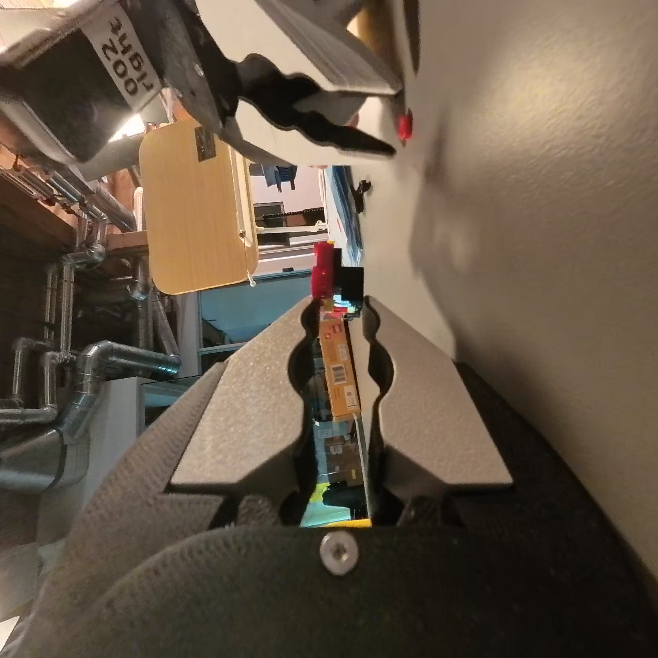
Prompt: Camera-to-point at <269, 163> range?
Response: around 8.0in

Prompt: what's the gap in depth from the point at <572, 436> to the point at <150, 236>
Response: around 24.1in

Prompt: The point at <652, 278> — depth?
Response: around 1.8in

